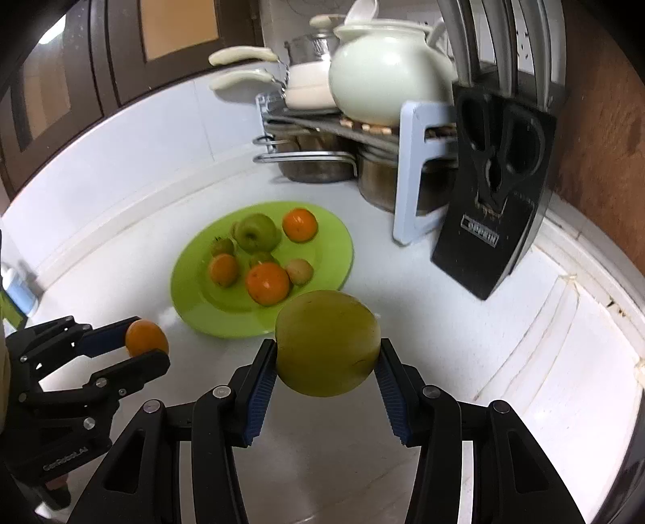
Does the camera see pixel (x=372, y=242) at a greater distance than pixel (x=268, y=156)?
A: Yes
B: No
B: No
Does the camera see pixel (x=281, y=158) at a greater distance than pixel (x=341, y=383)?
A: Yes
B: No
A: Yes
Does the camera see pixel (x=254, y=232) at a greater distance than pixel (x=331, y=169)?
A: No
B: Yes
A: No
Work out how far pixel (x=144, y=309) is from the camera's viewpoint.
A: 257 mm
B: 423 mm
C: 157 mm
A: 257 mm
I'd like to know the distance between pixel (x=331, y=169) and pixel (x=341, y=383).
A: 629 mm
B: 379 mm
B: 379 mm
Next, the distance between pixel (x=268, y=156) and pixel (x=144, y=309).
A: 298 mm
B: 587 mm
A: 298 mm
